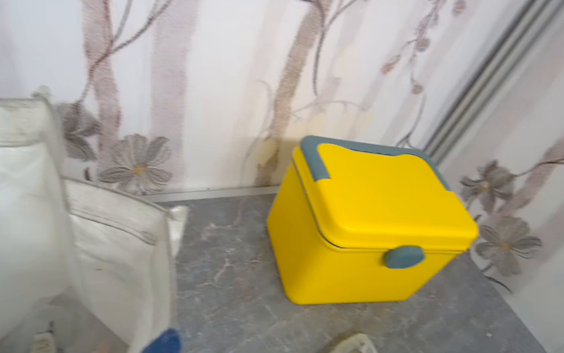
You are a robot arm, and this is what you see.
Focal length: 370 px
Operator: Please report the distance between the lens and the spot at pixel x=268, y=41. Report lengths in millimetres. Reply in plain English.
Robot: Close to 484 millimetres.
Operator: How far from the camera would you say the spot at pixel x=169, y=78 is? Report lengths in millimetres. Reply in plain English.
Robot: 447 millimetres, roughly.
Operator: Compared to the spot at pixel x=193, y=139, how much farther from the lens is the spot at pixel x=555, y=281? Report lengths in millimetres. Reply in plain English.
Robot: Looks like 118 millimetres.
